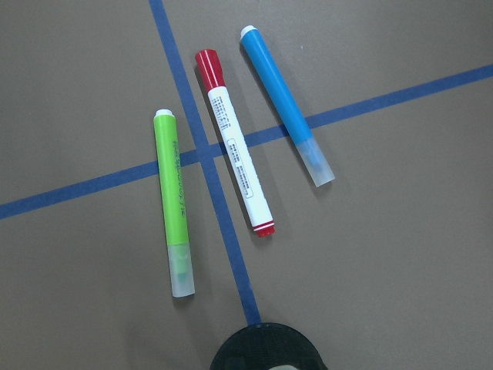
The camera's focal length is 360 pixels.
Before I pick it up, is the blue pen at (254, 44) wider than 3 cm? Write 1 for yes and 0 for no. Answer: 0
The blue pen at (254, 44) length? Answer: 132 mm, roughly.
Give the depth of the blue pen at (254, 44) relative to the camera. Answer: About 268 mm from the camera.
